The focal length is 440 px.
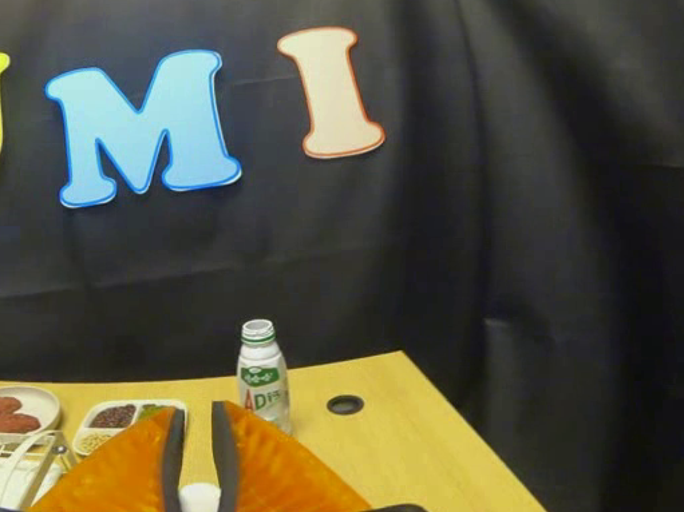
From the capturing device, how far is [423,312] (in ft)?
3.053

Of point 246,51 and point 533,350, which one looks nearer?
point 246,51

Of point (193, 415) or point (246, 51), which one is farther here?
point (246, 51)

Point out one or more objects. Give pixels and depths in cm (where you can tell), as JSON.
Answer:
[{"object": "small white bottle", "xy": [260, 374], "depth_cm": 48.3}, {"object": "rectangular tray", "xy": [117, 421]}, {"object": "round shallow dish", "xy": [4, 411], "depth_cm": 49.8}, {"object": "orange plate", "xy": [291, 479]}]

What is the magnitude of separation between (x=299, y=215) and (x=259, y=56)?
36.1cm

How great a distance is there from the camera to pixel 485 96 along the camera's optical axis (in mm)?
830

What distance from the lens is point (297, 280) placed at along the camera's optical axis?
33.05 inches

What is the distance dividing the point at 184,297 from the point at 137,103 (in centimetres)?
43.2

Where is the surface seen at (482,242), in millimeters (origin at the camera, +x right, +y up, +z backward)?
(303, 28, -903)

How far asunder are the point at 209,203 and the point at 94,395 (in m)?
0.448

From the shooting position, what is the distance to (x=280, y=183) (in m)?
0.801

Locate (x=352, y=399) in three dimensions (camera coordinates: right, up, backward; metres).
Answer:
(0.028, -0.249, -0.645)

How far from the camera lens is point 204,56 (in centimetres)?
71.7

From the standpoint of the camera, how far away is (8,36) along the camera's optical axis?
1.884ft

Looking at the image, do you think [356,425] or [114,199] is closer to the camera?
[356,425]

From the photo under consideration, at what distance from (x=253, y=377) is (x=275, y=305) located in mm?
357

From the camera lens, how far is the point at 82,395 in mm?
614

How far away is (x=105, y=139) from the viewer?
68.6 centimetres
